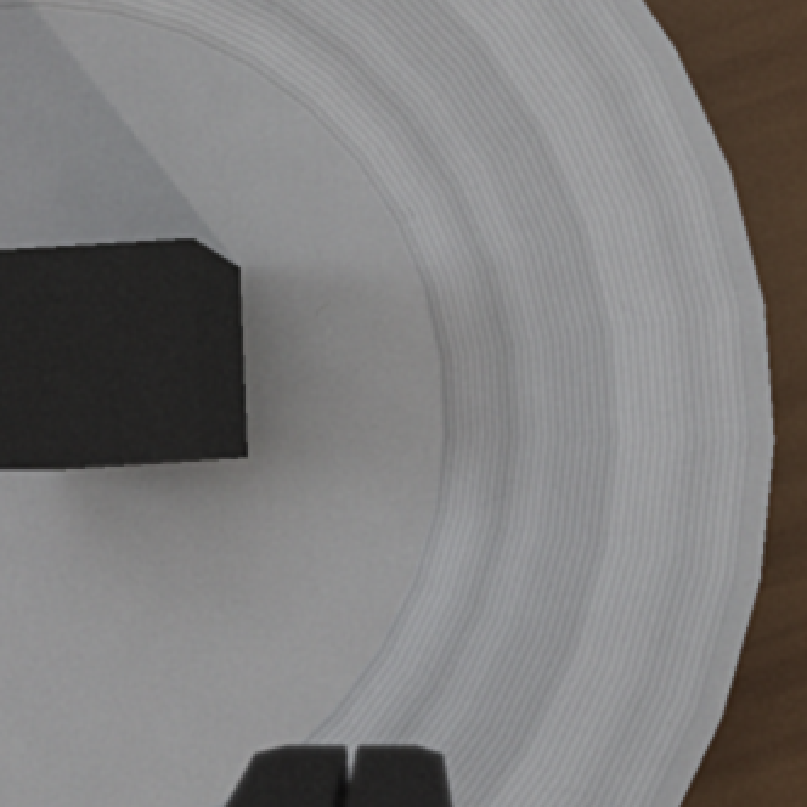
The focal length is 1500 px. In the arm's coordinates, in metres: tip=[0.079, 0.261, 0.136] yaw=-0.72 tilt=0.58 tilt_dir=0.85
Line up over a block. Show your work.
Block: at (108, 356)
Spot straight below the gripper: (446, 640)
Offset right in the picture ≈ -0.041 m
Offset up in the picture ≈ 0.038 m
Picture right, in the arm's axes = (cos(yaw), sin(yaw)) = (cos(-0.72), sin(-0.72)) = (0.752, -0.659)
Picture up, in the arm's axes = (-sin(yaw), cos(yaw)) = (0.659, 0.752)
Move = offset right × picture right + offset up × picture up = -0.041 × (0.752, -0.659) + 0.038 × (0.659, 0.752) = (-0.006, 0.056) m
New position = tip + move = (0.079, 0.261) + (-0.006, 0.056) = (0.073, 0.317) m
Length of the move = √((-0.006)² + 0.056²) = 0.056 m
Lined up before the move (within 0.02 m)? 0.056 ≥ 0.02, so no
